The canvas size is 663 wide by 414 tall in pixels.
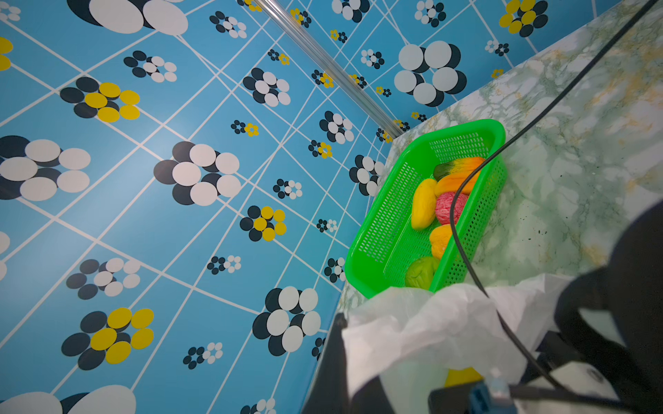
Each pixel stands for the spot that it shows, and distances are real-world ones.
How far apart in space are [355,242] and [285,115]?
42.9cm

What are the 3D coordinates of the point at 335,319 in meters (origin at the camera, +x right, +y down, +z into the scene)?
(-0.004, 0.044, 0.085)

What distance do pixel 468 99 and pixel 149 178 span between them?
2.723 feet

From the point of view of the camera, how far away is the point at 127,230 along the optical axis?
46.7 cm

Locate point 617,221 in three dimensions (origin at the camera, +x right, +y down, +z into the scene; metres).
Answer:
(0.333, 0.035, 0.284)

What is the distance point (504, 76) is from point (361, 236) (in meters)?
0.534

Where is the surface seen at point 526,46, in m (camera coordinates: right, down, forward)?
(0.463, -0.351, 0.596)

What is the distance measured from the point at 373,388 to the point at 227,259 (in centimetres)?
57.8

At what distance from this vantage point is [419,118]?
0.883 metres

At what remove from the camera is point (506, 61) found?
25.16 inches

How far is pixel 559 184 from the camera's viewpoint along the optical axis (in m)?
0.360

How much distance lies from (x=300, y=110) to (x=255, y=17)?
0.995 feet

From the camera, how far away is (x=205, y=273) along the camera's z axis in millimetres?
523

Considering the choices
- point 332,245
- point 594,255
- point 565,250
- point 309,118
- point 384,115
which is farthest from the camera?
point 384,115

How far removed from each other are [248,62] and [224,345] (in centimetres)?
70.1

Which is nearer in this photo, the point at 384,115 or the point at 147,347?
the point at 147,347

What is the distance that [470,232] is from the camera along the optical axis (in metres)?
0.379

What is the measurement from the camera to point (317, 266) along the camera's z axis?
67.2cm

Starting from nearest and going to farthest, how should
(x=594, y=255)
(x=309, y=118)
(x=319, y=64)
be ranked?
(x=594, y=255) < (x=309, y=118) < (x=319, y=64)

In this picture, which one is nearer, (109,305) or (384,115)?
(109,305)

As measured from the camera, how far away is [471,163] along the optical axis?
472mm

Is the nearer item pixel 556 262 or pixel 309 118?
pixel 556 262

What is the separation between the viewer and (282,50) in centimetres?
76.4
